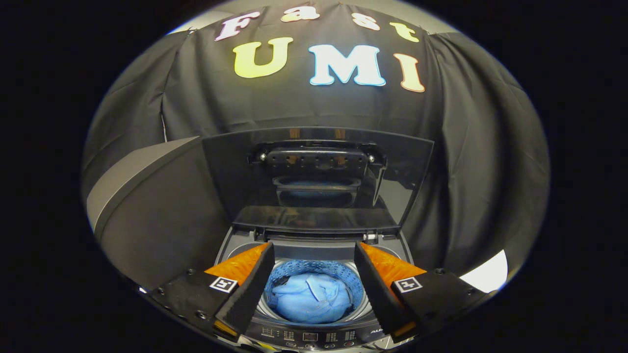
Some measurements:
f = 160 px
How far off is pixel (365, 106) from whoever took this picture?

0.703 m

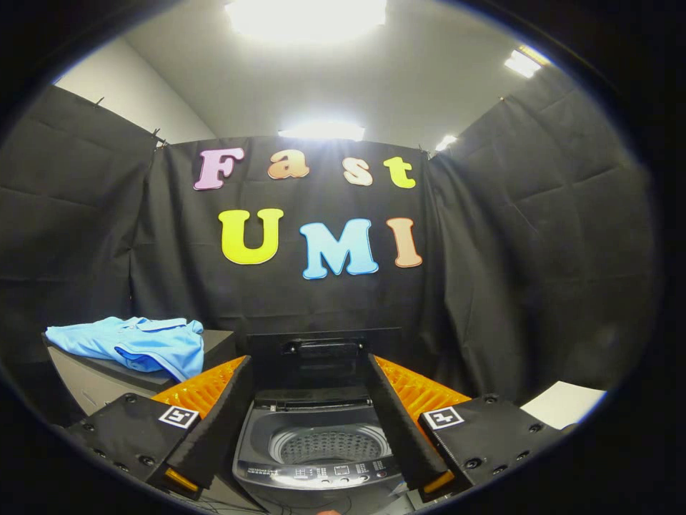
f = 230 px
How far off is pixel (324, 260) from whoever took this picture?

1.160 m

